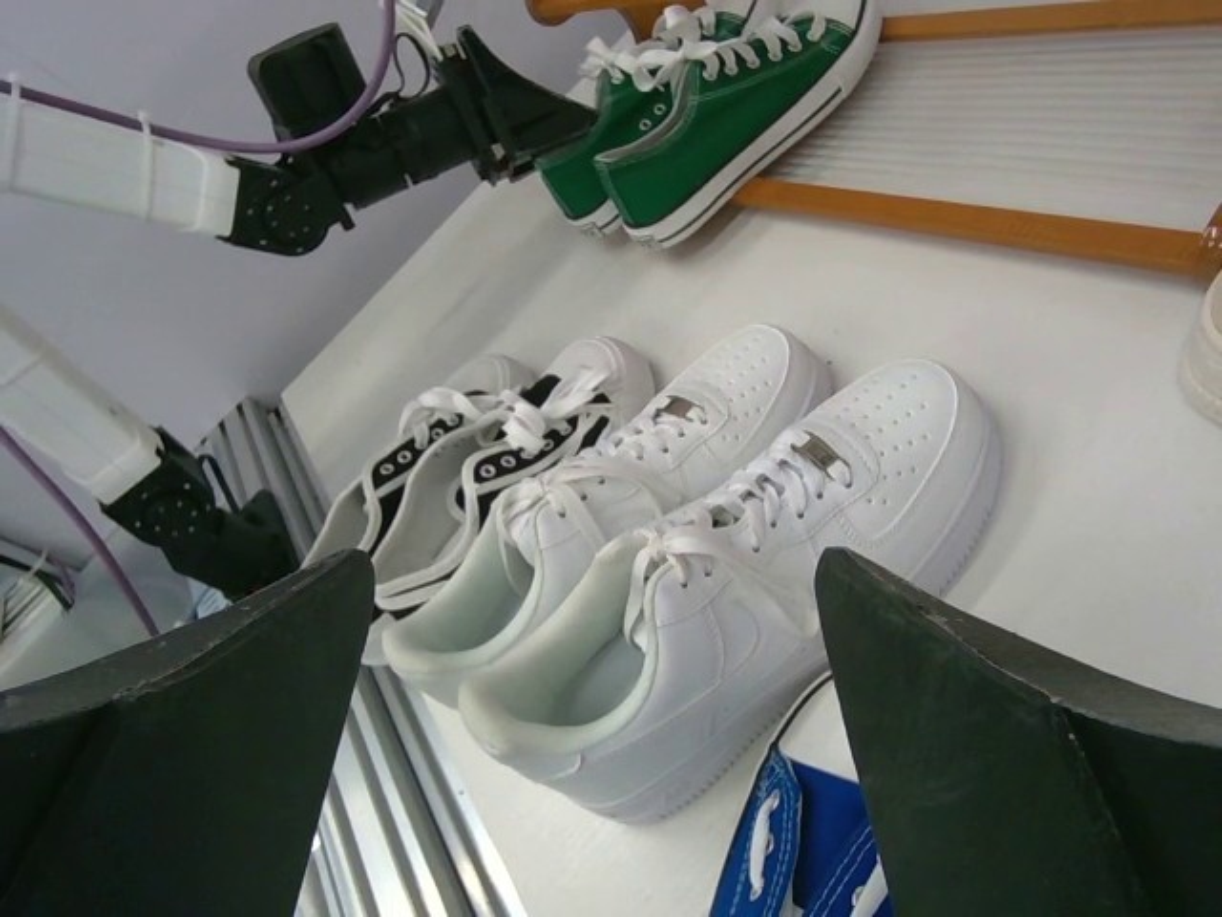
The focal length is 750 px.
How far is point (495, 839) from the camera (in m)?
0.408
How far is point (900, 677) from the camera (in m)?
0.109
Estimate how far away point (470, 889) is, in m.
0.401
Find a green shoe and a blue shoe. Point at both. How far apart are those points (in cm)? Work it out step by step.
Green shoe: pixel (753, 94), depth ≈ 52.7 cm
Blue shoe: pixel (804, 854), depth ≈ 28.2 cm
Gap across the image ≈ 41.1 cm
Depth gap = 52.7 - 28.2 = 24.5 cm
Total distance = √(gap across the image² + depth gap²) = √(41.1² + 24.5²) = 47.8 cm
